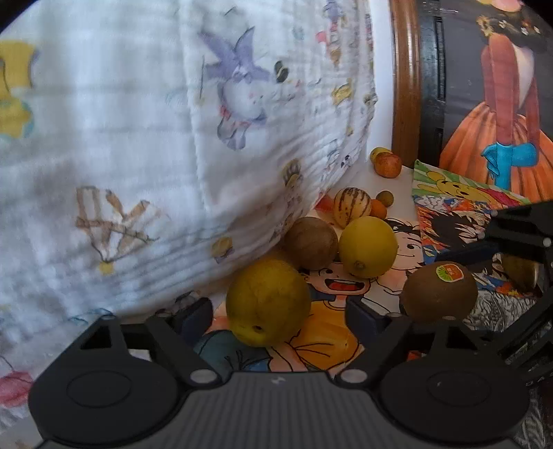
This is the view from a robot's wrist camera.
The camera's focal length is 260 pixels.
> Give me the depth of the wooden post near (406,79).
49.1 cm
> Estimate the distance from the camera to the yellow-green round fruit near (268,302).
13.2 cm
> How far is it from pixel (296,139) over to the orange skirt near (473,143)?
83.1 cm
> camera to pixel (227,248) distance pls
13.1 cm
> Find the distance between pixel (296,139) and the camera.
16.9 cm
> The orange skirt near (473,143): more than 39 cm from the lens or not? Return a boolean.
true
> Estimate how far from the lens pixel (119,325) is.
7.8 cm
